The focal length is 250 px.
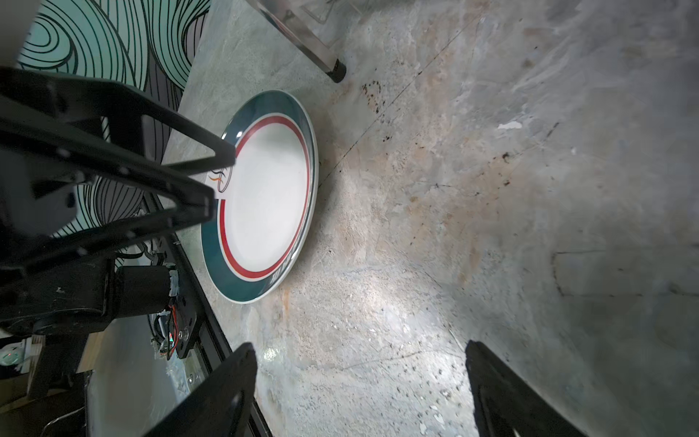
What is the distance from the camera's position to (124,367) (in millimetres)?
469

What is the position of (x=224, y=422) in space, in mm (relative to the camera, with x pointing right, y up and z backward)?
(-43, -61, -77)

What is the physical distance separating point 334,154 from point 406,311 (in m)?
0.132

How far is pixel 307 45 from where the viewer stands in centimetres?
18.9

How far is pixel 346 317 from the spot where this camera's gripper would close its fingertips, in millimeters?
93

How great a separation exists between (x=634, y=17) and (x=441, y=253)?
136 millimetres

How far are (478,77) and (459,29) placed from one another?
0.038 metres

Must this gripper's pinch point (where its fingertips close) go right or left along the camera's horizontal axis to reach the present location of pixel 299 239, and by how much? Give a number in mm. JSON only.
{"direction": "left", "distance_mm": 47}

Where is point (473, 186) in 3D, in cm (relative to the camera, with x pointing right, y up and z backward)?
(6.6, 1.6, -14.4)

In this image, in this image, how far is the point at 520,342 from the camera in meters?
0.121

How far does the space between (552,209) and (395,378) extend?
0.128 meters

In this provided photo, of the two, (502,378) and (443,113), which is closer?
(502,378)

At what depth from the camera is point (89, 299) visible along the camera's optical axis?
0.270 metres

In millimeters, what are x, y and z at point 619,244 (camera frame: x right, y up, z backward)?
(112, -12, -106)

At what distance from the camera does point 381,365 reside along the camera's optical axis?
163mm

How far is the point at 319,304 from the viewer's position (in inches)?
7.92

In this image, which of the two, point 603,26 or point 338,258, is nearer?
point 603,26

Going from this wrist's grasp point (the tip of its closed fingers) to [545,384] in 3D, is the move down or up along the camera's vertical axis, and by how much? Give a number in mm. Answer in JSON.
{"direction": "down", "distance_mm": 23}

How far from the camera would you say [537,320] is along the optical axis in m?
0.119

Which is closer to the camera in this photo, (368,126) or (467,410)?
(467,410)

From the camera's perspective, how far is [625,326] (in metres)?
0.101

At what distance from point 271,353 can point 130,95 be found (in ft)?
0.712

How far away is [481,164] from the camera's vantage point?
14.3cm

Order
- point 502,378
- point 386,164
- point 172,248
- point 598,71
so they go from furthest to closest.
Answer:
point 172,248 → point 386,164 → point 598,71 → point 502,378

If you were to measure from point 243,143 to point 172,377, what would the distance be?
0.304 meters

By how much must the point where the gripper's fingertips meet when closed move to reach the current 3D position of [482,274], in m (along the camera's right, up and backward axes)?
(0.068, 0.020, -0.041)

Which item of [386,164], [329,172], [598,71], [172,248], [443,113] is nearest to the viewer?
[598,71]
